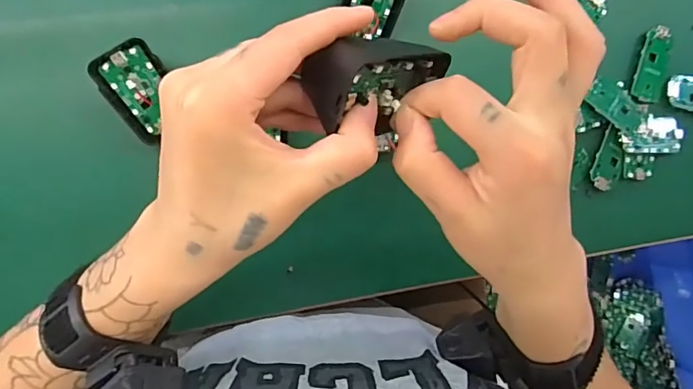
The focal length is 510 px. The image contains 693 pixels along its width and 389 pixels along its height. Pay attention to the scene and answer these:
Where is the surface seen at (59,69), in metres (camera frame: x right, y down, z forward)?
(-0.208, -0.091, 0.372)

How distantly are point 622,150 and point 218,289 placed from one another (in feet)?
1.196

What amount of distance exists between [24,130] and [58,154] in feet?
0.088

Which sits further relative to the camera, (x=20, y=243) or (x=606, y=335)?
(x=606, y=335)

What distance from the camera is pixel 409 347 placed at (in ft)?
1.105

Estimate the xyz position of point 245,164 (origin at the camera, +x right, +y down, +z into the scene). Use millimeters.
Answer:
(-41, -12, 207)

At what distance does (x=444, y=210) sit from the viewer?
0.229 m

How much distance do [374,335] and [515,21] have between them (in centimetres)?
24.6

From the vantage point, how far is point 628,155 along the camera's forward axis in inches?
17.25

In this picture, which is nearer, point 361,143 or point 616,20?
point 361,143

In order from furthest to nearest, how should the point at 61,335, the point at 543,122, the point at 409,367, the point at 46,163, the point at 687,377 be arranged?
the point at 687,377, the point at 46,163, the point at 409,367, the point at 61,335, the point at 543,122

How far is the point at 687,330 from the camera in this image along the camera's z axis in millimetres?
820

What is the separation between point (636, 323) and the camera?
0.857 metres

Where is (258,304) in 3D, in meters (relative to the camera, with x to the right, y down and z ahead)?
(-0.074, 0.093, 0.430)

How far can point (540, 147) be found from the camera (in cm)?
20.5

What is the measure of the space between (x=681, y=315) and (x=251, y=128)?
88.7 cm

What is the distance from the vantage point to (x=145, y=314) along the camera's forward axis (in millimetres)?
252

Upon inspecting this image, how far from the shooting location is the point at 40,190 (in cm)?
38.6

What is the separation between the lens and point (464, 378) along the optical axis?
0.286m

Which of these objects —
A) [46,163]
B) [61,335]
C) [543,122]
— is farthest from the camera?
[46,163]

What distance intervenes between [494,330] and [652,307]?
692 millimetres

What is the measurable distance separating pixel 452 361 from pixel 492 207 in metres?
0.126
